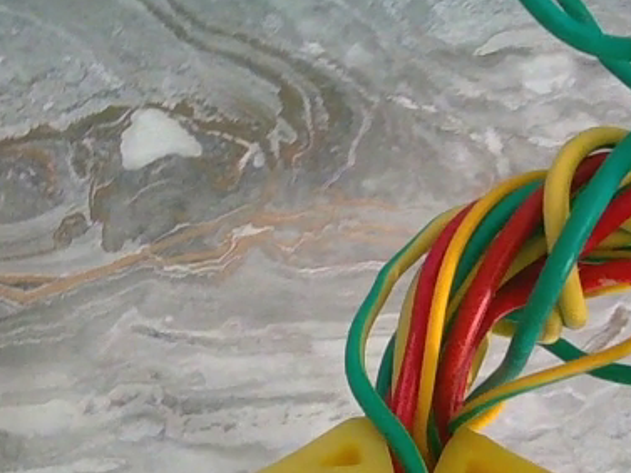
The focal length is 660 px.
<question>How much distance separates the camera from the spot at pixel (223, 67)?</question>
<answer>0.202m</answer>
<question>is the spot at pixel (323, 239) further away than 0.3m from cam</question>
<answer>No</answer>
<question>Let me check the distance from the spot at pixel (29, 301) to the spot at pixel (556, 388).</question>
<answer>0.147m</answer>
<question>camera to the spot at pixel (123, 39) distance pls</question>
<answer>0.200m</answer>
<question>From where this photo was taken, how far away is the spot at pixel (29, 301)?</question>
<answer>0.176m</answer>
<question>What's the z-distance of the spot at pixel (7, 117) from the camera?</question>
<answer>0.188m</answer>
